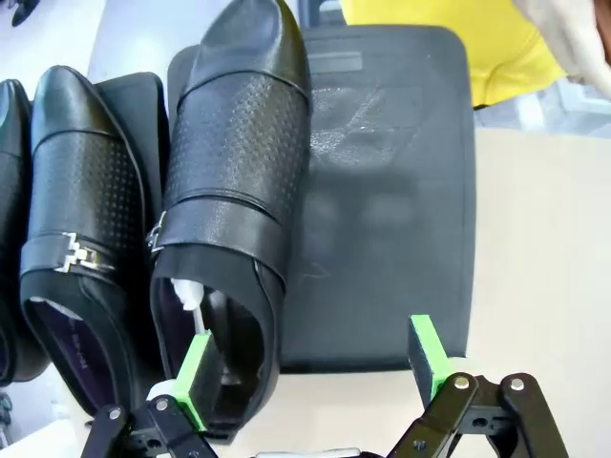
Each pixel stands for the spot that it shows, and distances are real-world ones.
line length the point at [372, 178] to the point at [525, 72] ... 33.2 cm
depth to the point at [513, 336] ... 29.7 cm
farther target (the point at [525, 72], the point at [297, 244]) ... the point at [525, 72]
